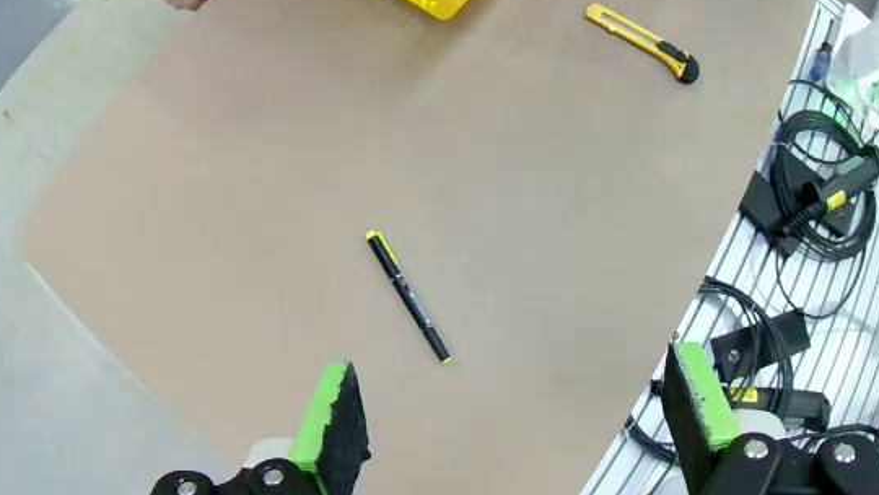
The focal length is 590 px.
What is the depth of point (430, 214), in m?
0.54
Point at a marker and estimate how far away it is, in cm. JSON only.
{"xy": [378, 245], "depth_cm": 51.8}
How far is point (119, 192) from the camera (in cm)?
50.3
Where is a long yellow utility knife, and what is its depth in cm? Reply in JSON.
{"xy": [674, 57], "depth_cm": 62.5}
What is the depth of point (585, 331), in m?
0.53
